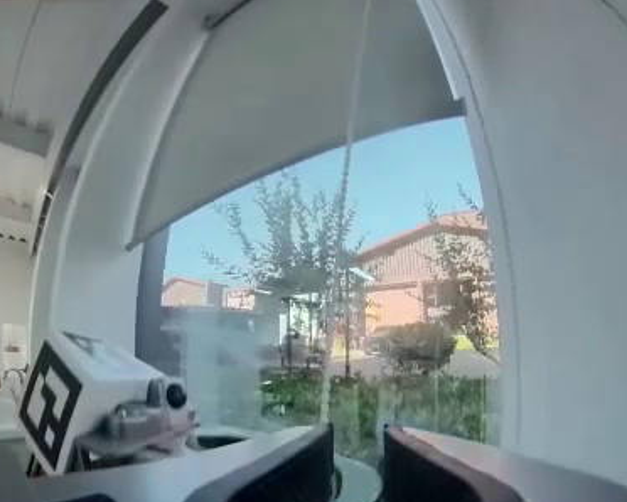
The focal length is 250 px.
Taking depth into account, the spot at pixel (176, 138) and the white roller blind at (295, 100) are 381 mm apart.
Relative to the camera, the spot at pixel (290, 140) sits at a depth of 379 mm.
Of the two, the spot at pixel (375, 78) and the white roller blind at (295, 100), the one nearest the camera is the spot at pixel (375, 78).
